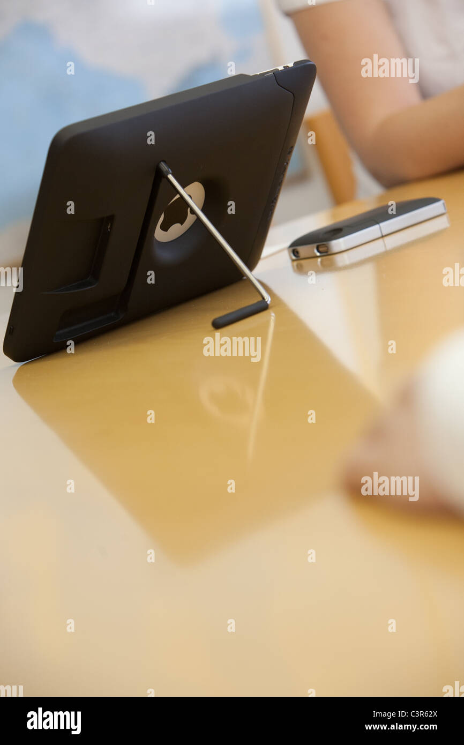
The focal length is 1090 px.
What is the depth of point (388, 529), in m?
0.442
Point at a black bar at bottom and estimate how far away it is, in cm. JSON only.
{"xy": [240, 314], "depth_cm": 67.9}
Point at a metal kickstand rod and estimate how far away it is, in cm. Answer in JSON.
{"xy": [228, 251], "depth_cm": 71.5}
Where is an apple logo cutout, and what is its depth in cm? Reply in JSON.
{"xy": [179, 215], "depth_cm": 69.9}
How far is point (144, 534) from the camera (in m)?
0.469
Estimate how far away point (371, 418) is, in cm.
50.5
